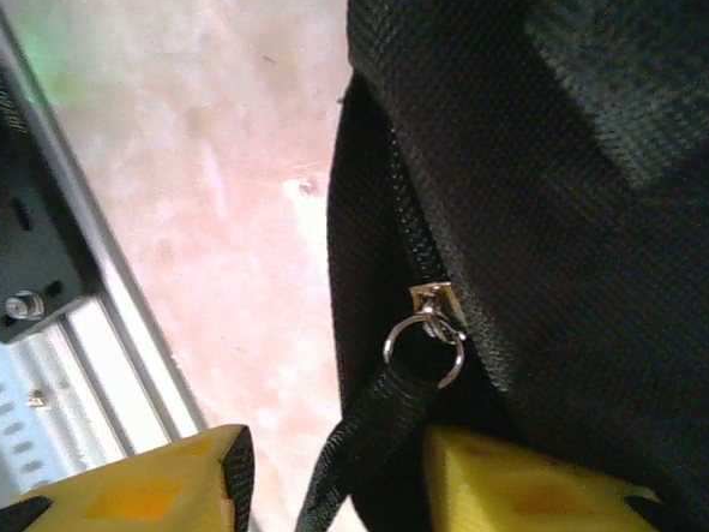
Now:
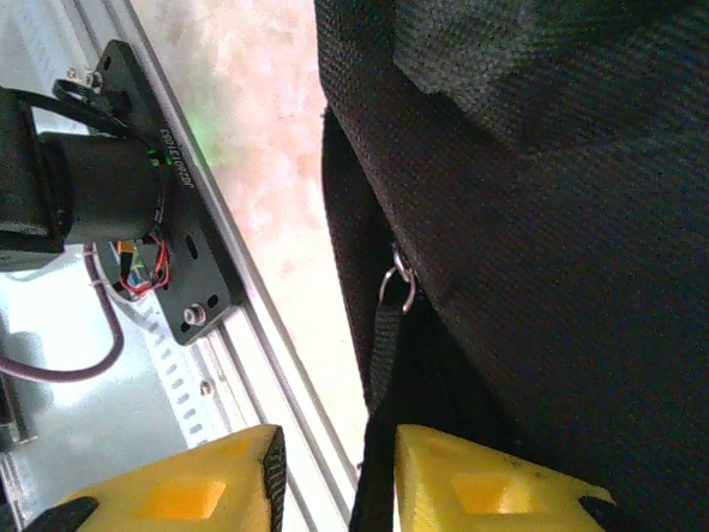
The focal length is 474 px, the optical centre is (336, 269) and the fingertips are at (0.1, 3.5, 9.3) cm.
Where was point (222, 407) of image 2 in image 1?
[64, 421]
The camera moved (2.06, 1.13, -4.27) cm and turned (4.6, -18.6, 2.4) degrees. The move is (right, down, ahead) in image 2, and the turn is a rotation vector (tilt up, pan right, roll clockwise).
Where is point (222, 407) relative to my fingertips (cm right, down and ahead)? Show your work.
Match in image 1: (64, 421)
Lens distortion: small
With the camera's turn undone = (64, 421) rotated by (-4.6, 18.6, -2.4) degrees = (244, 451)
Parallax in y = 451 - 407 = 44 px
Pixels from centre = 451 - 269 = 182 px
Depth = (focal length * move down - pixels from centre * move ahead) / parallax = (474 * 1.13 - 182 * (-4.27)) / 44 = (535.62 - (-777.14)) / 44 = 1312.76 / 44 = 29.8 cm
Right of the camera = (x - centre x) * depth / focal length = (222 - 336) * 29.8 / 474 = -7.2 cm
Down from the camera = (y - centre y) * depth / focal length = (407 - 269) * 29.8 / 474 = 8.7 cm
Offset = (right, down, depth) - fingertips = (-7.2, 8.7, 29.8) - (0.1, 3.5, 9.3) = (-7.3, 5.2, 20.5) cm
Would the fingertips close on that exact spot? no
